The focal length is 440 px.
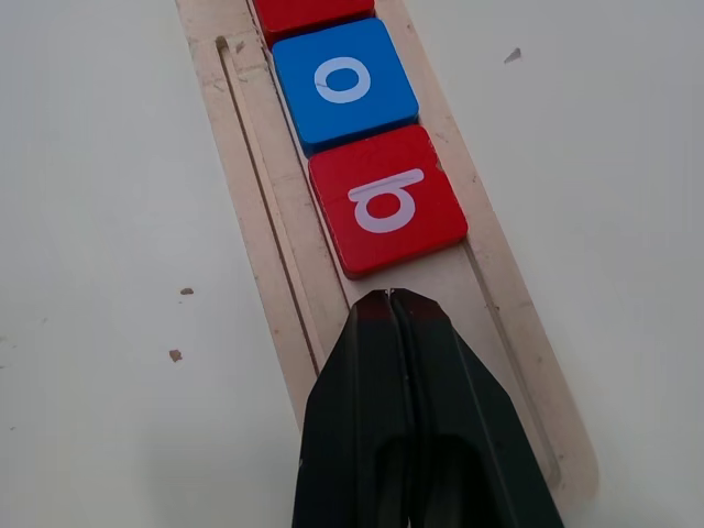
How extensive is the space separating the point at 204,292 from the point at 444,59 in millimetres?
100

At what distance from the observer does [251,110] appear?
4.67 inches

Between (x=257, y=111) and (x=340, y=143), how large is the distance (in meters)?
0.025

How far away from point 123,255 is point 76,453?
51 mm

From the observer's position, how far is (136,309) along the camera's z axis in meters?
0.113

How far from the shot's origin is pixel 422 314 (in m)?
0.078

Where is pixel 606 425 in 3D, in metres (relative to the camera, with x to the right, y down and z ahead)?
(0.070, 0.043, 0.114)

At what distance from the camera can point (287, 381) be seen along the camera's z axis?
0.109 meters

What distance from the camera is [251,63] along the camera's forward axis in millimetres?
121

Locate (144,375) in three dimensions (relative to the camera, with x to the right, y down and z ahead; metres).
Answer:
(-0.051, 0.029, 0.110)

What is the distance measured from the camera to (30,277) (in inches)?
4.46

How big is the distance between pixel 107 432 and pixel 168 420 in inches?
0.60

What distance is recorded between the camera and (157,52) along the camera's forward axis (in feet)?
0.415

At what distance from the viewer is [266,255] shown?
4.47 inches

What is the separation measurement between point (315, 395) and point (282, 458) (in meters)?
0.050

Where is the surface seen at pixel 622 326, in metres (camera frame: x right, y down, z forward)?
(0.078, 0.018, 0.120)

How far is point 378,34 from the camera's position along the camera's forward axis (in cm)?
12.0

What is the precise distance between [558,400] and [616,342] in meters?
0.025
